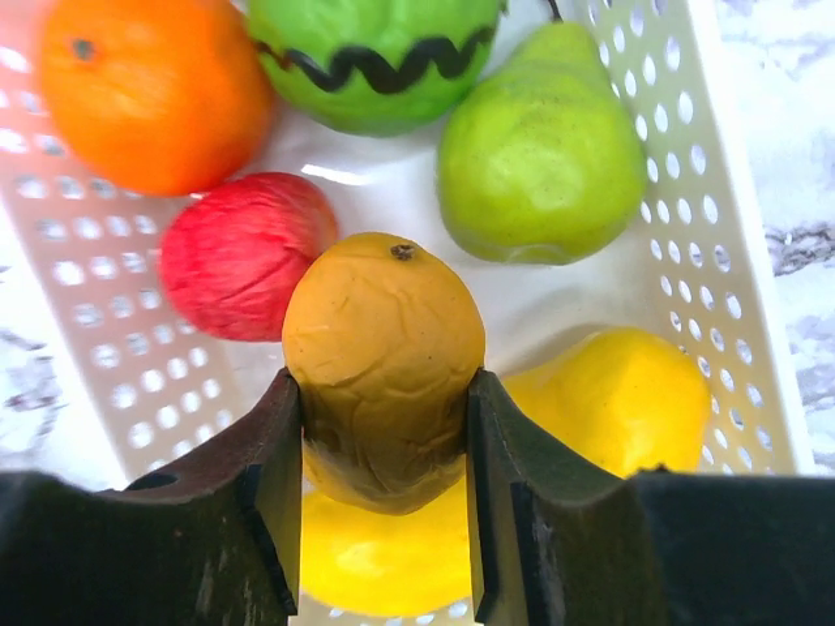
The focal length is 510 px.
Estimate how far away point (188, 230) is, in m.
0.175
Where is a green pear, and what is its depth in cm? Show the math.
Pixel: (542, 150)
Edges: (438, 200), (626, 111)
Span in the image = sqrt((626 - 438)**2 + (200 - 111)**2) = 208 px
True span ~ 6.5 cm
Depth = focal length * true span / span in the image = 510 * 6.5 / 208 = 15.9 cm
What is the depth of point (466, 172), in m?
0.159
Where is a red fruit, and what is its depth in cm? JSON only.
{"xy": [242, 253], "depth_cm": 16.8}
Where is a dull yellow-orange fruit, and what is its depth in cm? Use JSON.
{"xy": [381, 351], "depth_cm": 11.8}
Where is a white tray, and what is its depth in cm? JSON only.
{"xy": [731, 286], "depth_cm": 14.8}
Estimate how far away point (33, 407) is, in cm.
25.8
